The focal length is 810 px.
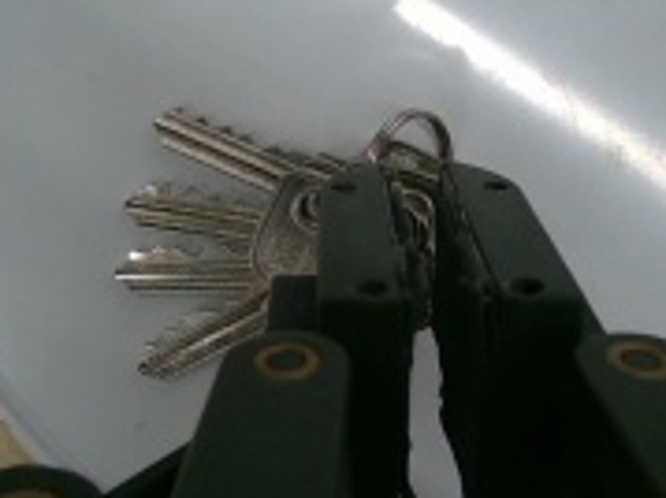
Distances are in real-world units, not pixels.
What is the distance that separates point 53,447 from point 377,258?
0.272 feet

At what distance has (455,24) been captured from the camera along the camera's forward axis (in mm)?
130

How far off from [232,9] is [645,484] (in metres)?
0.100

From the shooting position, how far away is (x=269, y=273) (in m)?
0.134

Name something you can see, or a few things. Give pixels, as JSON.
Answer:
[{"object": "small split ring", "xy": [411, 135]}]

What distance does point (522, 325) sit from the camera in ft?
0.248

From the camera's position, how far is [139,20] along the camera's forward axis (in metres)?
0.132

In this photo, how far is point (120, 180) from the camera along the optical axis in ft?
0.442

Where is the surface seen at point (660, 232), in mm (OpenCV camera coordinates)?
(54, -3, 132)

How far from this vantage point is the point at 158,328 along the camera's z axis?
0.450 ft

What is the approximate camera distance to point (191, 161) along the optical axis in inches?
5.27

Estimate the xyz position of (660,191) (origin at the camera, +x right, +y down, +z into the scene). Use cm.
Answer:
(5.4, -1.0, 13.1)

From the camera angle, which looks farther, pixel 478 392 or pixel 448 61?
pixel 448 61

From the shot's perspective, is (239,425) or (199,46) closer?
(239,425)

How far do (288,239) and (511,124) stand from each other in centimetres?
4.1

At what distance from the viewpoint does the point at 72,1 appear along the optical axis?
0.132m

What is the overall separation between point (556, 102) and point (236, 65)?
0.174 ft
